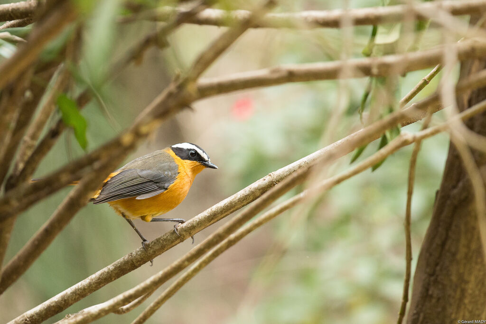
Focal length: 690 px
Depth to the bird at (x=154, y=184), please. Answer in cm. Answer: 57.4
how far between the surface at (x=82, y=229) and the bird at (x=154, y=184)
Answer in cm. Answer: 9.4
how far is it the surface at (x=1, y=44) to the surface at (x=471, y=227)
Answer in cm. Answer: 28.7
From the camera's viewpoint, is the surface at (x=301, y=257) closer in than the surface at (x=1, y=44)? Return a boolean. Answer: False
